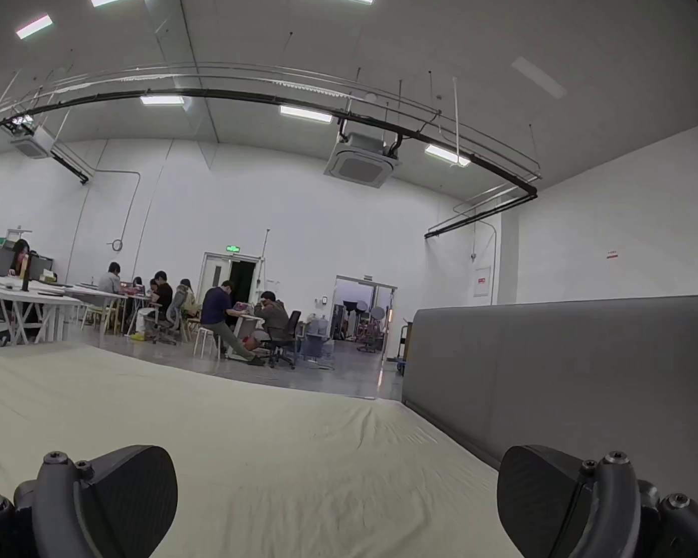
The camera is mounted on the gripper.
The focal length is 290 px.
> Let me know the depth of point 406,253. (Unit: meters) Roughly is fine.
7.94 meters.
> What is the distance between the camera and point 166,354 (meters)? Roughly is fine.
3.48 meters.
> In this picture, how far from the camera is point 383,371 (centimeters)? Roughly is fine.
584 centimeters.
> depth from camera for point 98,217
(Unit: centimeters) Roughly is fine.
589 centimeters.
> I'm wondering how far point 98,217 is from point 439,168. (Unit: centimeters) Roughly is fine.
955 centimeters.
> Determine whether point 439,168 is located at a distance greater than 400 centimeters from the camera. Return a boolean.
True
